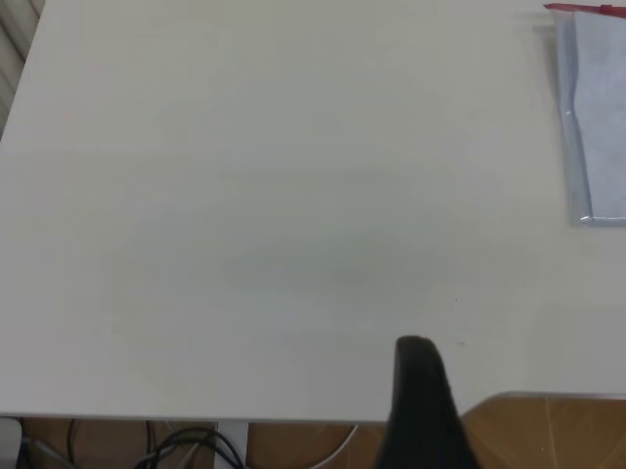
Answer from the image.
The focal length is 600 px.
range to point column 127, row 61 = 580 mm.
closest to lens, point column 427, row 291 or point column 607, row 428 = Point column 427, row 291.
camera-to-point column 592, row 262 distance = 485 mm.
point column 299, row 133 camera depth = 542 mm.
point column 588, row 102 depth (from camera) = 549 mm.
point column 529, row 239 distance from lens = 494 mm.
